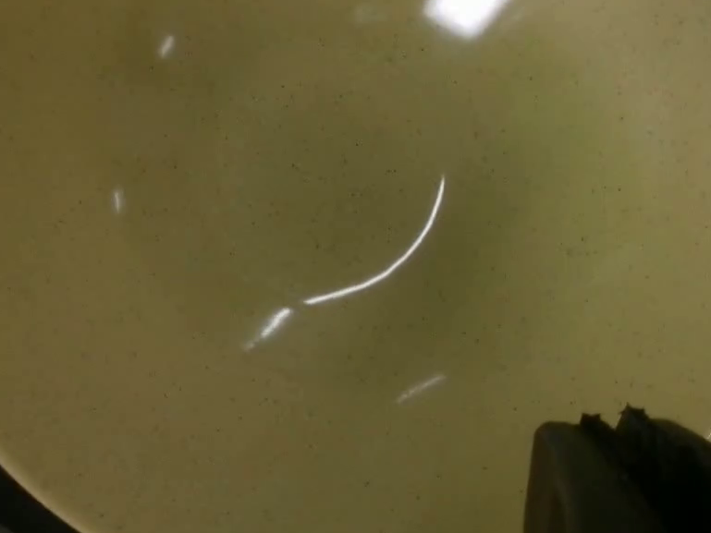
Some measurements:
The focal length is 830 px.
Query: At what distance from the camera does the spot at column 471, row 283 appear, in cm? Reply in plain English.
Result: Maybe 26.0 centimetres.
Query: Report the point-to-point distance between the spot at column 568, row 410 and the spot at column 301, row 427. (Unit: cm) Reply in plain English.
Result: Around 7.4 centimetres, point to point.
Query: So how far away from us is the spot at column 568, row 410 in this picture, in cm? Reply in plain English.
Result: Approximately 23.5 centimetres.
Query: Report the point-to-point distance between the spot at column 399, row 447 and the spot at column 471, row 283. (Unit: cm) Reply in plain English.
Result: roughly 5.7 centimetres
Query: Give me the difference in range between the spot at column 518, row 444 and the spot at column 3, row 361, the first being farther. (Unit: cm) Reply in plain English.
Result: Approximately 4.8 centimetres.
